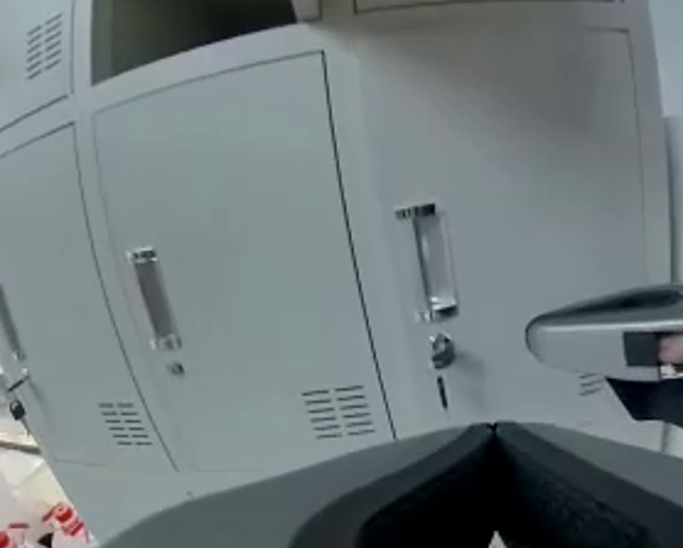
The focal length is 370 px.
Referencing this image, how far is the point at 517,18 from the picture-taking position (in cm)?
26.0

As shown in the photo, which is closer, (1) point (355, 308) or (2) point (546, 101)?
(2) point (546, 101)

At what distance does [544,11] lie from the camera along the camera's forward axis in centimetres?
25.2

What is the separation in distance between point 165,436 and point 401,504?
0.467m

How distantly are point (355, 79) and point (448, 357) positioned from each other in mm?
261

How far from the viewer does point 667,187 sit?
10.31 inches

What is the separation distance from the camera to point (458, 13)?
0.893 ft

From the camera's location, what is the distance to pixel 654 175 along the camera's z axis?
0.861 feet

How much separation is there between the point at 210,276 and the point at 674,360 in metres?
0.384

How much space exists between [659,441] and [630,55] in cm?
46.2

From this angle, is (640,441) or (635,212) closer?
(635,212)

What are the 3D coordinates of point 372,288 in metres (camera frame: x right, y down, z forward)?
(0.028, 0.014, 0.351)

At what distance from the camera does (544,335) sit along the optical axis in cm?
17.7

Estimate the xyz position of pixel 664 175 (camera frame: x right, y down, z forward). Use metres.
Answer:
(0.307, -0.098, 0.260)

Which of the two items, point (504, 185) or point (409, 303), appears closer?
point (504, 185)

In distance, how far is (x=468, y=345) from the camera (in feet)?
1.114

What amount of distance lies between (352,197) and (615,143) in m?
0.253

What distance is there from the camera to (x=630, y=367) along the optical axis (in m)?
0.139

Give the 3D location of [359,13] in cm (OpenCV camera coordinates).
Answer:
(0.2, -22.8, 29.4)

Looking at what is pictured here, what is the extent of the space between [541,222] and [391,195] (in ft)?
0.457

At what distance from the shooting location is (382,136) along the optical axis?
0.313 m
